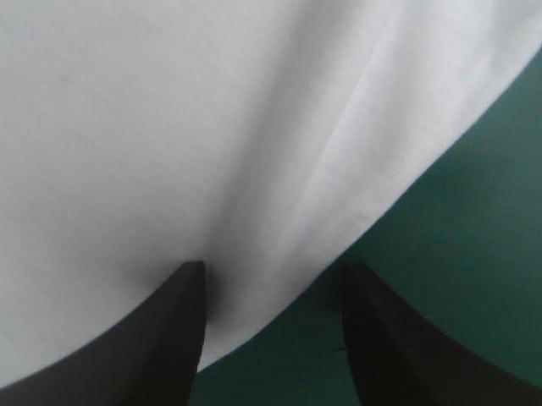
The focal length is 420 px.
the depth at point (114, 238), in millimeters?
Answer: 120
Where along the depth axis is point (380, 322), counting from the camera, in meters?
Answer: 0.088
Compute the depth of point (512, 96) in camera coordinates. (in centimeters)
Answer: 10.0
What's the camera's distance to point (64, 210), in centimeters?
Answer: 11.6
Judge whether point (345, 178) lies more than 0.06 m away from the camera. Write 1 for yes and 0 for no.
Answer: 1
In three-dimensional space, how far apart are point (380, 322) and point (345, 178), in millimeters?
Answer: 37
